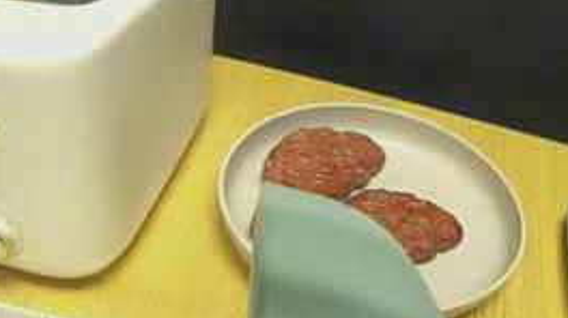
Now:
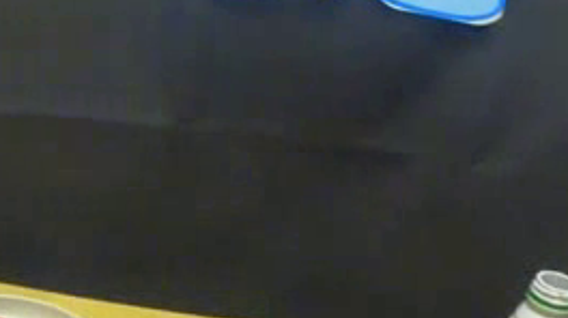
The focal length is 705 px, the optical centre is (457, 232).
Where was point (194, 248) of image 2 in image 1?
[558, 71]
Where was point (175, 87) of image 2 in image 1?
out of view
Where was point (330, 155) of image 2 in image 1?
out of view
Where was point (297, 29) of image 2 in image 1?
out of view
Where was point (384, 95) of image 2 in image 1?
out of view
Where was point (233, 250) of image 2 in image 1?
out of view
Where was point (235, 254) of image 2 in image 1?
out of view
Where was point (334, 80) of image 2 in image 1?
out of view
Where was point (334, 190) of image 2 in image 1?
out of view
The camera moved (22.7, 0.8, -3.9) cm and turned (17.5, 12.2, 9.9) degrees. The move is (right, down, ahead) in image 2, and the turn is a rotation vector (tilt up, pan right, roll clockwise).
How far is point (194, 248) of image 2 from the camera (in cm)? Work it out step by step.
Same point in image 1: (558, 71)
Lens distortion: too large to triangulate
Depth by eye ≈ 74.4 cm
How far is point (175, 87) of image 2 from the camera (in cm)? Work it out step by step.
Same point in image 1: out of view, so can't triangulate
Depth by eye ≈ 67.5 cm
